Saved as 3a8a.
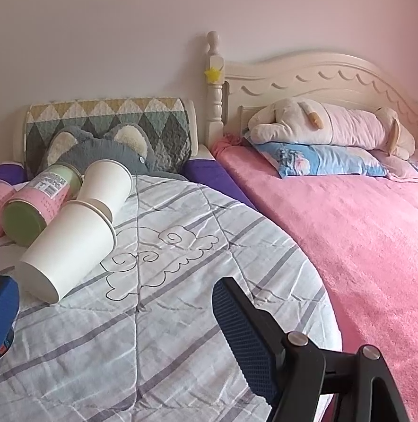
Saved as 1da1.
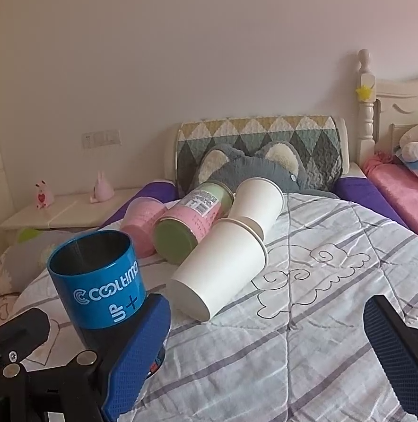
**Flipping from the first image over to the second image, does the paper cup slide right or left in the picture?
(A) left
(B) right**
B

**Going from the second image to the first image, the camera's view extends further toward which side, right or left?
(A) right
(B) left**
A

